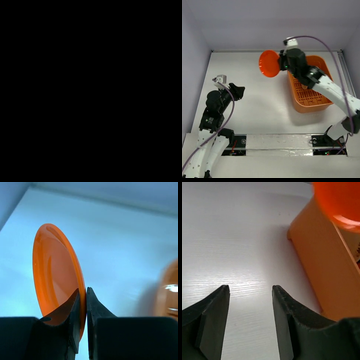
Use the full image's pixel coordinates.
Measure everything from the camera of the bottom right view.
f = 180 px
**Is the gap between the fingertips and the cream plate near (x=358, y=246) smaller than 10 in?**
No

